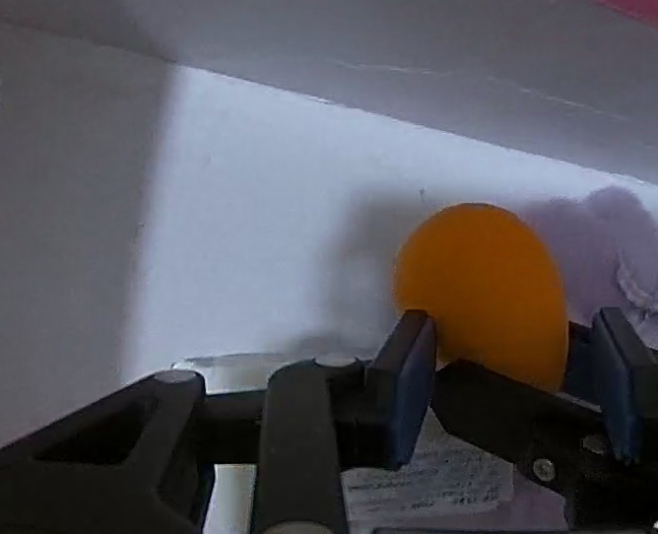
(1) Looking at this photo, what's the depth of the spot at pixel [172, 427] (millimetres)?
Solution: 87 mm or so.
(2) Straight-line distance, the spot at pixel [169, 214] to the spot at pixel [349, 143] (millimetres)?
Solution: It comes to 55 mm.
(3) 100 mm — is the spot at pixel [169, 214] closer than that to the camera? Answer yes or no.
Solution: No
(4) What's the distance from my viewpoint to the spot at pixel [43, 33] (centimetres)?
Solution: Roughly 17.5 cm.
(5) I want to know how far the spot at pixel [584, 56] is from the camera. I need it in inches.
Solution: Depth: 6.0 in.
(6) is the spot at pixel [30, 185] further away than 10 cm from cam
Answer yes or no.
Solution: Yes
